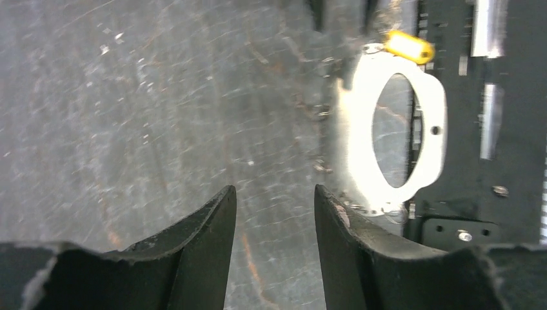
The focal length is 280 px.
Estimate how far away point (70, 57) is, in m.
0.344
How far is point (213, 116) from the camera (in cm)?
31.2
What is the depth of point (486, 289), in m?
0.032
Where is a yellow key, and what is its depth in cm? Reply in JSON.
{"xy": [405, 45], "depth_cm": 27.1}
